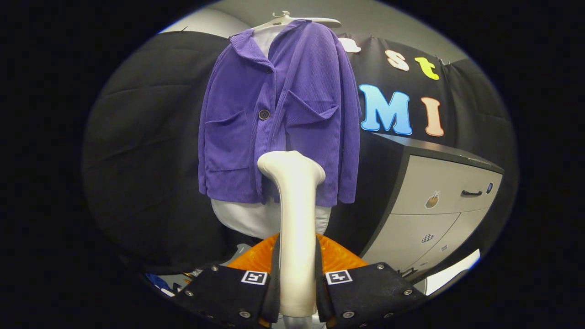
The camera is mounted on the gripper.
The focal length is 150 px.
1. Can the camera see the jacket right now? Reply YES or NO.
YES
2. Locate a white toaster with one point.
The camera can't see the white toaster from here.
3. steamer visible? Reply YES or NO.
YES
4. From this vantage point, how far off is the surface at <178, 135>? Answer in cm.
Somewhere near 61.5 centimeters.
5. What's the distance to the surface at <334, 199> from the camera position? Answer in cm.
Estimated at 28.5 centimeters.
